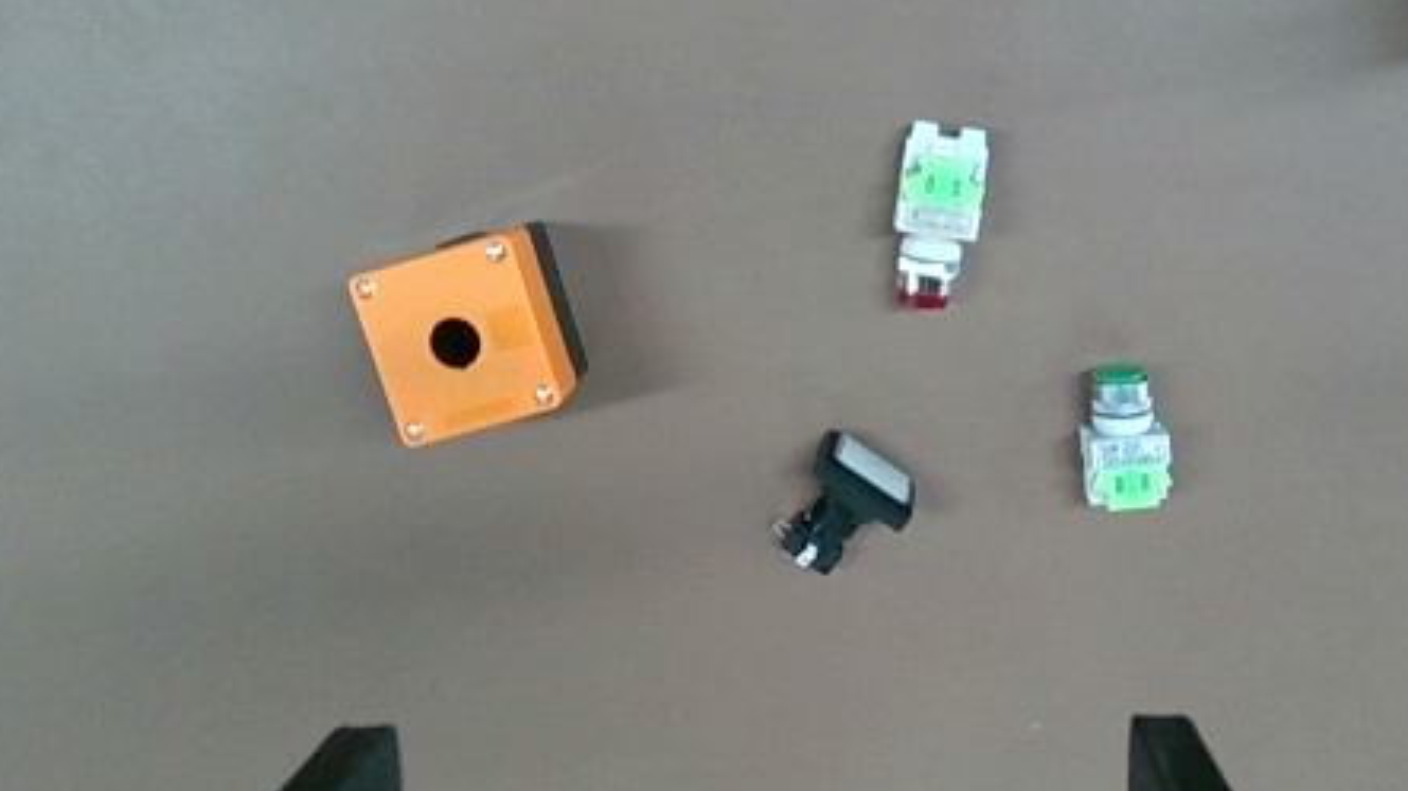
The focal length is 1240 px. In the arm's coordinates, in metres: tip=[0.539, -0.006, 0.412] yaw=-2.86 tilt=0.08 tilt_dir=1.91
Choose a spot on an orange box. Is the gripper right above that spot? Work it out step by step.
Orange box: pixel (471, 331)
Where the gripper would land: (826, 263)
Gap right in the picture ~ -0.151 m
Gap up in the picture ~ -0.018 m
Picture right, in the arm's axes = (cos(yaw), sin(yaw)) = (cos(-2.86), sin(-2.86)) = (-0.961, -0.278)
Picture up, in the arm's axes = (-sin(yaw), cos(yaw)) = (0.278, -0.961)
Move = gap right * picture right + gap up * picture up = -0.151 * (-0.961, -0.278) + (-0.018) * (0.278, -0.961) = (0.140, 0.059) m
Goal = tip + move = (0.539, -0.006) + (0.140, 0.059) = (0.679, 0.053) m
Length of the move = sqrt(0.140**2 + 0.059**2) = 0.152 m
Lined up (within 0.02 m)? 0.152 >= 0.02, so no
